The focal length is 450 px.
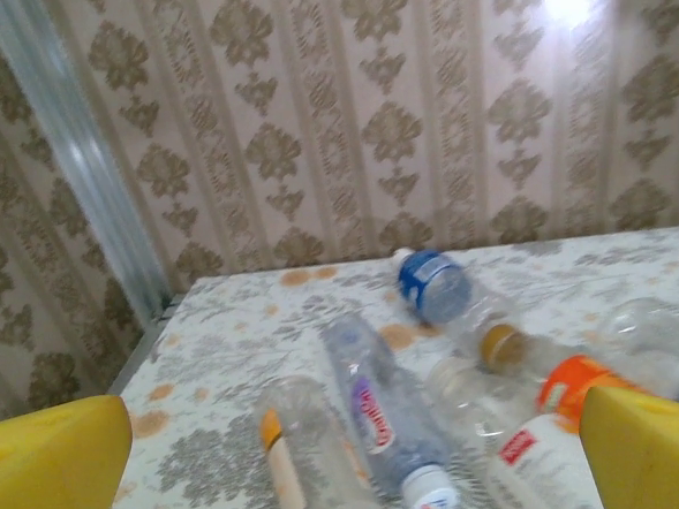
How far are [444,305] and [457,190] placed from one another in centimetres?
18.2

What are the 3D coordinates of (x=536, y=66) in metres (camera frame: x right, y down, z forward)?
(0.208, -0.199, 0.467)

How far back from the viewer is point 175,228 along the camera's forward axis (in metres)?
0.59

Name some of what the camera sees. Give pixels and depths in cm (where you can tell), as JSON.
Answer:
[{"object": "white cap", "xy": [430, 495], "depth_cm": 26.6}, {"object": "orange band", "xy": [272, 426]}, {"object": "blue-labelled bottle", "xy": [437, 285], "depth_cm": 42.2}]

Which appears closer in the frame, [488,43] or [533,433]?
[533,433]

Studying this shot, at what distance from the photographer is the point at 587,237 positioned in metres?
0.54

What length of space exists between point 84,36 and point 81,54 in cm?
2.1

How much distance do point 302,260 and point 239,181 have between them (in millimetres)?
134

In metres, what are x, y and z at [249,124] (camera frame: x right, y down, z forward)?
(-0.104, -0.150, 0.519)

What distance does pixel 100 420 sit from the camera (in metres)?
0.09

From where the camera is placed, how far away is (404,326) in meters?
0.46

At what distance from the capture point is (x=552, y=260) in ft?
1.67

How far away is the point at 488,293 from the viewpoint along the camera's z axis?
401 mm

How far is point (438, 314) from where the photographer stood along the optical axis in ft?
1.38

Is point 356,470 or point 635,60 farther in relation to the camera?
point 635,60

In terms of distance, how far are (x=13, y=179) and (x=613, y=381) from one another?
54.8cm

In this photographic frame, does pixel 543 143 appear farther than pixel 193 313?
No

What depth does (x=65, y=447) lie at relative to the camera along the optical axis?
7.6 centimetres
